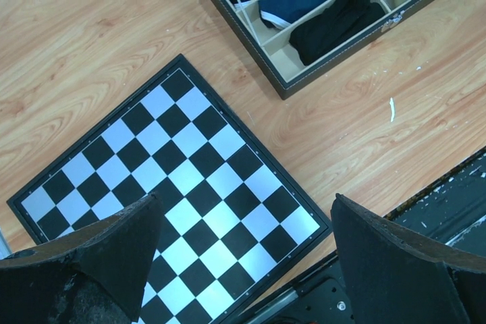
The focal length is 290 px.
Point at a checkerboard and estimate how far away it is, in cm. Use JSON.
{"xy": [173, 148], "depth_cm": 39.1}
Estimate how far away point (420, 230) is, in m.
0.382
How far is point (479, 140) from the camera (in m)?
0.390
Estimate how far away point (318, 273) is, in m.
0.384
